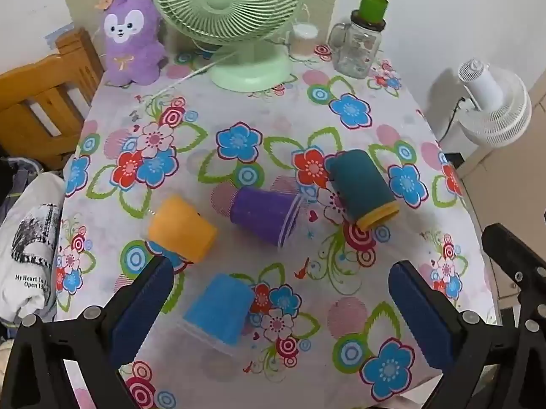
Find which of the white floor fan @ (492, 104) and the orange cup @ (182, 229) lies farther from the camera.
the white floor fan
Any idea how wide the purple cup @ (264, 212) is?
0.080 m
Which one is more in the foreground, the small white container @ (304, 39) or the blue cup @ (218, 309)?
the blue cup
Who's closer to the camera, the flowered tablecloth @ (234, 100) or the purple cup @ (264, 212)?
the purple cup
